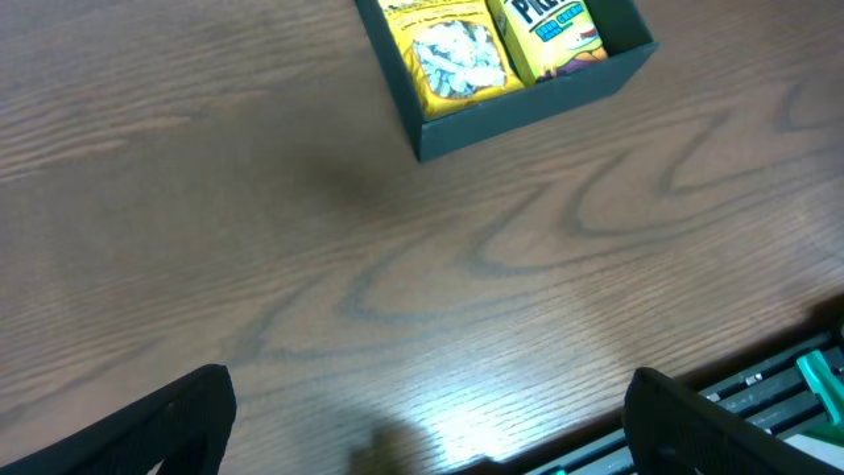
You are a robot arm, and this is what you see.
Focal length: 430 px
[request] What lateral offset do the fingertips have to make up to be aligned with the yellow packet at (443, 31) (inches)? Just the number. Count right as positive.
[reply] +0.6
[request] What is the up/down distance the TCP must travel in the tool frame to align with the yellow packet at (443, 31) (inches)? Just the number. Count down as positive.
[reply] -2.8
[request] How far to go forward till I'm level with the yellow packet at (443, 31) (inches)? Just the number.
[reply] 13.6
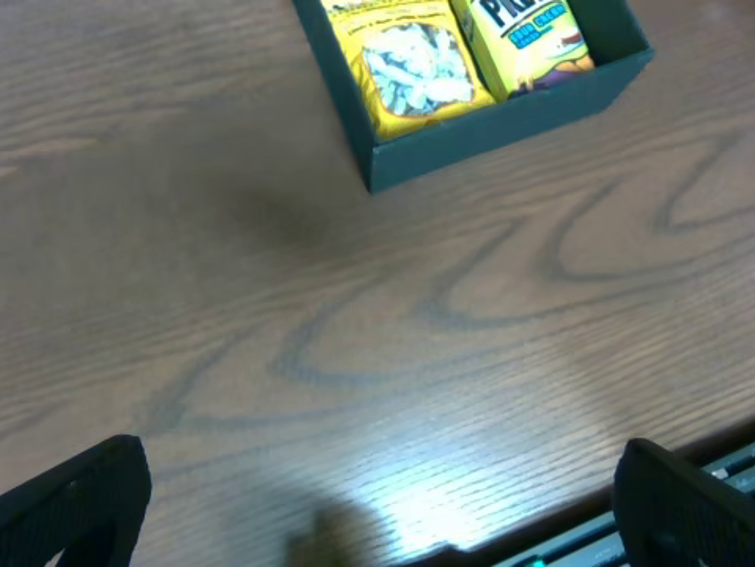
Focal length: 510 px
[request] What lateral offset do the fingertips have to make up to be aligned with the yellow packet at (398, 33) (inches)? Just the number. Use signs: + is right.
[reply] +0.6
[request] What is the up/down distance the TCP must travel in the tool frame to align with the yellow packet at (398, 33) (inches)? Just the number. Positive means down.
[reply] -2.9
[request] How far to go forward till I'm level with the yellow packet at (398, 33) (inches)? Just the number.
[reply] 13.6
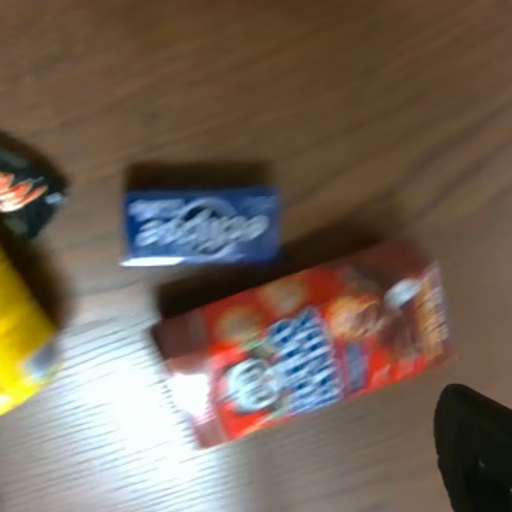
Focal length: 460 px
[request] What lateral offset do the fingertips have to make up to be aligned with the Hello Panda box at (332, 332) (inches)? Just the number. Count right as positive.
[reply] +2.5
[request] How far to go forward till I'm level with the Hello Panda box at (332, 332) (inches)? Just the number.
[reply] 4.7
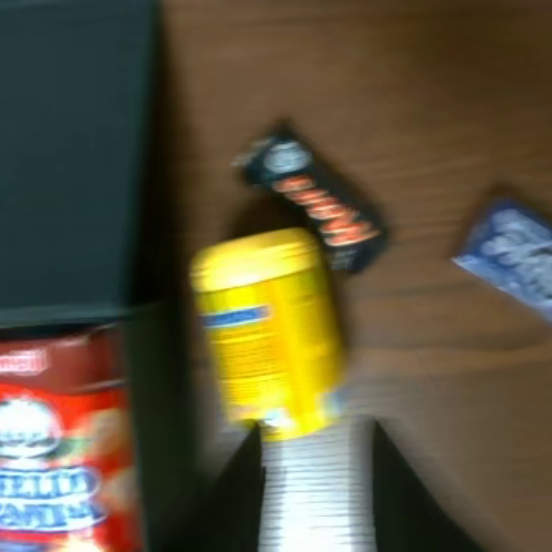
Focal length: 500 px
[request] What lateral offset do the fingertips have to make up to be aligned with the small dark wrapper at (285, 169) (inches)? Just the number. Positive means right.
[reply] -0.5
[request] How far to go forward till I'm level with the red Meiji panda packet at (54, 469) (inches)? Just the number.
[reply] 3.1
